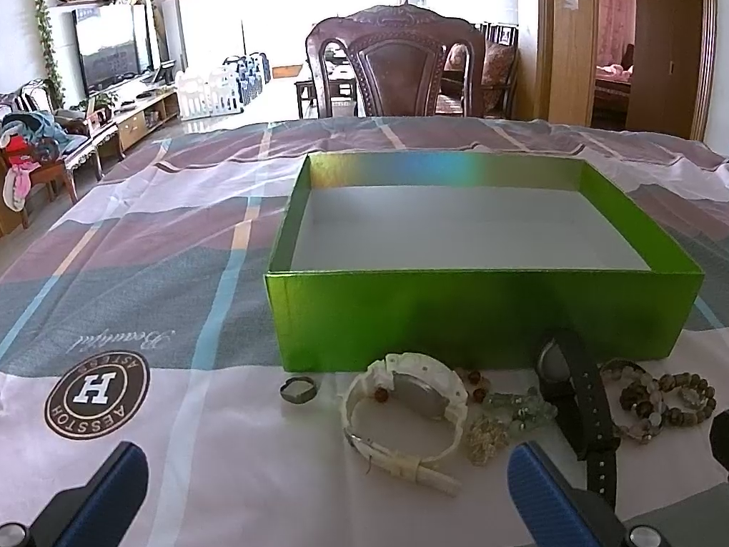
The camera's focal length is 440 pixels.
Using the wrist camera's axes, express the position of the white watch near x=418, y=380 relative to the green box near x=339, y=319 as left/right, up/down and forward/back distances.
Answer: Right: 3.9 centimeters, then down: 3.0 centimeters, then back: 2.3 centimeters
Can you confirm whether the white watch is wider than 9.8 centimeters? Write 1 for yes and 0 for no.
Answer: 0
